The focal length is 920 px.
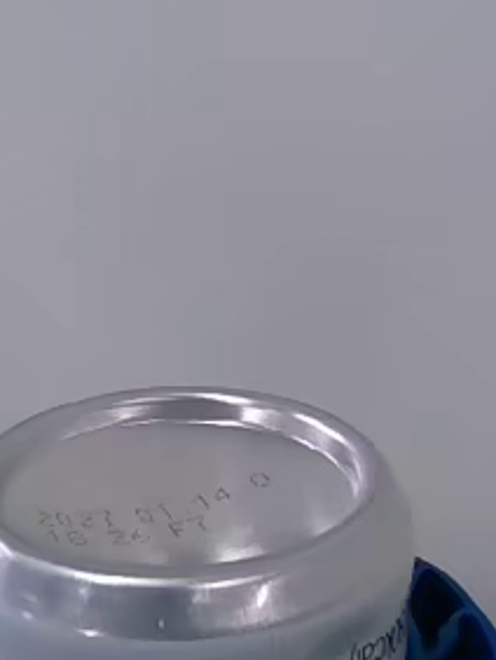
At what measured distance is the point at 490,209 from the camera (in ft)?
1.225

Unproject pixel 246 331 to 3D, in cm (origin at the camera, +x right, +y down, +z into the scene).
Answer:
(-0.1, 0.0, 44.5)

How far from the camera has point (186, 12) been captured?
0.402 metres

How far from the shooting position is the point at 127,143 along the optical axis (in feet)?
1.440

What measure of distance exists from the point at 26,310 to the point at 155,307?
8.6 centimetres

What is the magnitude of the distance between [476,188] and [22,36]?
0.234 meters

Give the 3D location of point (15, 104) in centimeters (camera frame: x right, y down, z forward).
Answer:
(-12.0, -11.7, 46.0)

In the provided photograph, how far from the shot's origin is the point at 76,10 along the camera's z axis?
0.425 metres

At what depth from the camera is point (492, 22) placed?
34.8 cm

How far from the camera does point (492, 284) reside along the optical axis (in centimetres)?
38.3

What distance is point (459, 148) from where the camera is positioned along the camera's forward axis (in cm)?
37.1

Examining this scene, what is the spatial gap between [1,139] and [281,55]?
0.551ft

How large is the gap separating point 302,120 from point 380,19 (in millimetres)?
54

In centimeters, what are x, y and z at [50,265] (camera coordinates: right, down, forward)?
(-10.7, -3.5, 48.8)

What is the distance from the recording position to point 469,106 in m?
0.363

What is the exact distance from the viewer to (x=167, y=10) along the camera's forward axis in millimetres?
405
